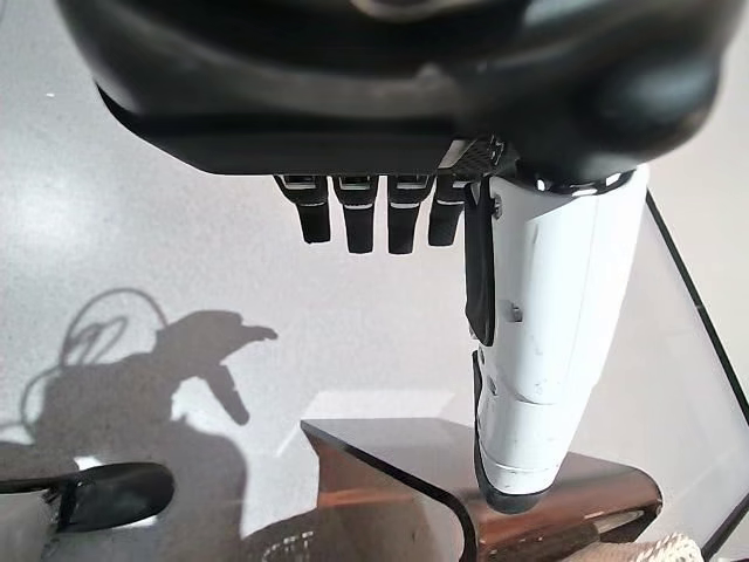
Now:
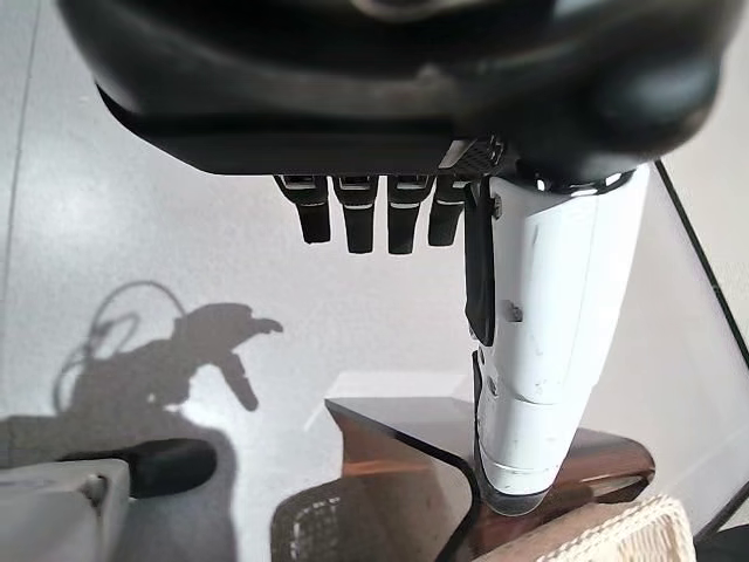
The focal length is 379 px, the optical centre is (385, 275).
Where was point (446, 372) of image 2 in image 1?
[433, 391]
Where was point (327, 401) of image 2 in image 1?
[303, 422]
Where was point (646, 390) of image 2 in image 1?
[638, 411]
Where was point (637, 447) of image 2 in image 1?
[641, 477]
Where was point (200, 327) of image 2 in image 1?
[163, 339]
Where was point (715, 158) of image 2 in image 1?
[700, 179]
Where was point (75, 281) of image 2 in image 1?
[22, 286]
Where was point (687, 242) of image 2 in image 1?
[673, 262]
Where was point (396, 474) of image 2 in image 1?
[377, 504]
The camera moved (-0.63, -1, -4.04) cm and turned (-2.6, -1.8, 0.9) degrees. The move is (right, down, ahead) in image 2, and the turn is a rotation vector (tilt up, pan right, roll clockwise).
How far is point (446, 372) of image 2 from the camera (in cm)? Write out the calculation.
Same point in image 1: (433, 391)
Lens distortion: small
Corrected for the turn = (433, 391) rotated by (2.6, 1.8, -0.9) degrees = (446, 372)
Shift in x = 446 - 446 = 0 px, too small to triangulate
Depth ≈ 77.1 cm
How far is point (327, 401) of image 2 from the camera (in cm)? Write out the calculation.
Same point in image 1: (303, 422)
Lens distortion: small
Corrected for the turn = (303, 422) rotated by (2.6, 1.8, -0.9) degrees = (319, 403)
Shift in x = 319 - 327 = -8 px, too small to triangulate
Depth ≈ 63.2 cm
